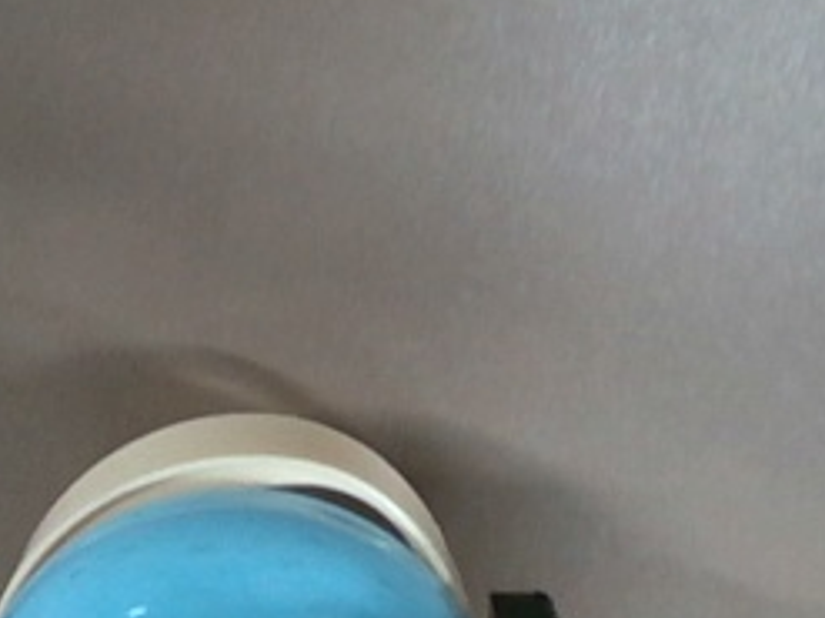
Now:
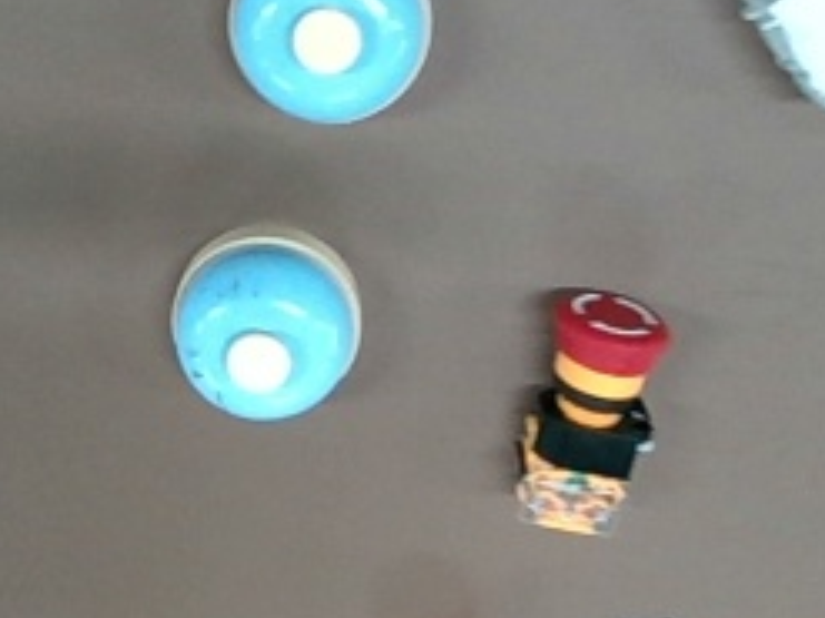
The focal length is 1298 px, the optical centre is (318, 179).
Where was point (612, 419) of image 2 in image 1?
out of view
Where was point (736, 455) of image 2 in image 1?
out of view
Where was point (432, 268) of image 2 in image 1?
out of view
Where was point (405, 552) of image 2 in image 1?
out of view
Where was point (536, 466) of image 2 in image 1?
out of view
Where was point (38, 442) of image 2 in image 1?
out of view
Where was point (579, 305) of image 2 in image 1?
out of view
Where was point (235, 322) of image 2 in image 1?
out of view
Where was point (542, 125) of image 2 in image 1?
out of view
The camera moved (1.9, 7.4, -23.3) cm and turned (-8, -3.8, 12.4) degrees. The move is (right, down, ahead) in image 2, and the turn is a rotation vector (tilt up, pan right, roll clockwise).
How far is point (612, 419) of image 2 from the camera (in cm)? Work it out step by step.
In image 1: out of view, so can't triangulate
Depth by eye ≈ 42.4 cm
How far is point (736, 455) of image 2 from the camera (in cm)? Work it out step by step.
In image 1: out of view, so can't triangulate
Depth by eye ≈ 45.4 cm
